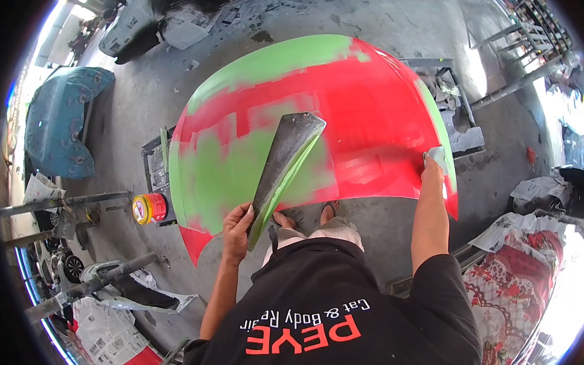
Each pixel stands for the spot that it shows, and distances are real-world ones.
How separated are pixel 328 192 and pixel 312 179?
0.224 ft

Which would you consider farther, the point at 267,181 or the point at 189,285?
the point at 189,285

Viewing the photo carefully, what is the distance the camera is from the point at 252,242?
0.457m

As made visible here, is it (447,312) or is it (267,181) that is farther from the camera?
(267,181)

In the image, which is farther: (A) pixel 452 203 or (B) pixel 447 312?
(A) pixel 452 203

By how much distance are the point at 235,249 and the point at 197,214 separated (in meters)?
0.508

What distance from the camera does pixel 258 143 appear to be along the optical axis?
689mm

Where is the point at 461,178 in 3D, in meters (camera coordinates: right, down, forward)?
(1.427, -0.046, 1.244)

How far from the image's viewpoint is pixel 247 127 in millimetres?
682

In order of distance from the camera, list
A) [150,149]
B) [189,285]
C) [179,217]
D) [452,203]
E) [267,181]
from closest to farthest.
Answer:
1. [267,181]
2. [452,203]
3. [179,217]
4. [150,149]
5. [189,285]

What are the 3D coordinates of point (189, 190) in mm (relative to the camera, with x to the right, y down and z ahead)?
(-449, 31, 796)

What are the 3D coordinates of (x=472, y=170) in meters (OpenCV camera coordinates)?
(1.543, -0.114, 1.203)

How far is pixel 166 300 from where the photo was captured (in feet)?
4.775

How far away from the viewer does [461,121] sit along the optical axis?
1170 mm

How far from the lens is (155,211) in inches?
32.71

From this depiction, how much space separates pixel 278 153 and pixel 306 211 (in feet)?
3.596

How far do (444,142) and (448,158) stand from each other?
0.219 ft

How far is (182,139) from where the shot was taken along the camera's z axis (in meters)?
0.773

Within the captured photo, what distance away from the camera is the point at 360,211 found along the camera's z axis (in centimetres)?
140.0

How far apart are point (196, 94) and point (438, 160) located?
103.9cm

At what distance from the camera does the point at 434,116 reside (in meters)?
0.619

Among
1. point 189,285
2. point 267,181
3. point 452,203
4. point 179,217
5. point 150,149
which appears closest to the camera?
point 267,181

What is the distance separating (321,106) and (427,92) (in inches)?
18.59
